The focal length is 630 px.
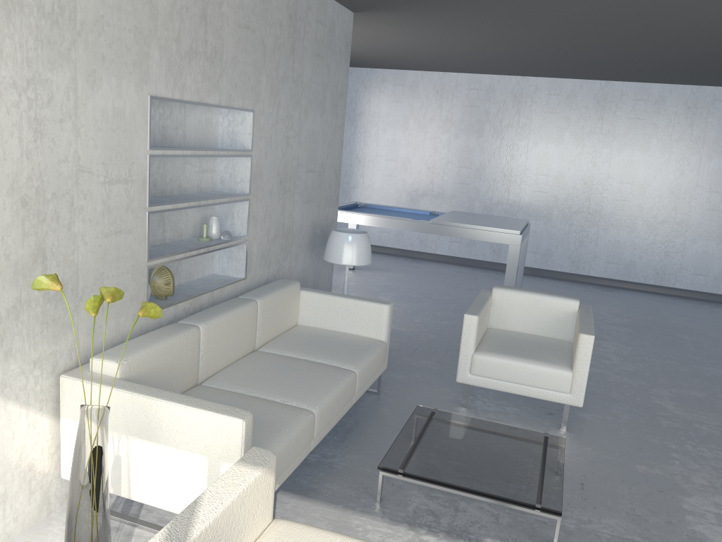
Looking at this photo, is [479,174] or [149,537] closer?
[149,537]

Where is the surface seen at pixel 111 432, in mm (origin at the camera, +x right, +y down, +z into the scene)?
(-938, 606, 2353)

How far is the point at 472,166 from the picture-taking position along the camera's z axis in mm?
8220

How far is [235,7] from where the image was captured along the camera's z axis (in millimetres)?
3221

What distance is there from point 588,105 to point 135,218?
6453 millimetres

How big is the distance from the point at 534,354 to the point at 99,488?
2.60 meters

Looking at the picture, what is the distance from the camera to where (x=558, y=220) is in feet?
26.2

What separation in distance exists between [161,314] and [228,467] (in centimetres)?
59

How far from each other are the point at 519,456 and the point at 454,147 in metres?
5.91

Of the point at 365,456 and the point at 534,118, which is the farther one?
the point at 534,118

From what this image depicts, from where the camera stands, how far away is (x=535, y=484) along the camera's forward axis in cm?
268

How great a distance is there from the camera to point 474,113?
8098 millimetres

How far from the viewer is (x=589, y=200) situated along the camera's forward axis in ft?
25.7

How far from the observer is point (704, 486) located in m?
3.17

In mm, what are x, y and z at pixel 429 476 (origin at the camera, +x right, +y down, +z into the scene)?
(293, 877, 2668)

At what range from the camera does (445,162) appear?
27.3ft

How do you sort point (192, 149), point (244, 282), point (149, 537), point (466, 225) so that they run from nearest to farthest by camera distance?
point (149, 537) → point (192, 149) → point (244, 282) → point (466, 225)

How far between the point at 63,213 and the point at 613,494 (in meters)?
2.75

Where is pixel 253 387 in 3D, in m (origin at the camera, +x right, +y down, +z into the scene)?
(-0.51, 0.55, 2.96)

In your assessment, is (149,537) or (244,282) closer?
(149,537)

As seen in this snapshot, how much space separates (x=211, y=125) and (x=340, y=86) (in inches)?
58.6

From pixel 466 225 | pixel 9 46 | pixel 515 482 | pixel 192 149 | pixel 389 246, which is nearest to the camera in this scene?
pixel 9 46

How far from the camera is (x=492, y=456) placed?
2895 millimetres
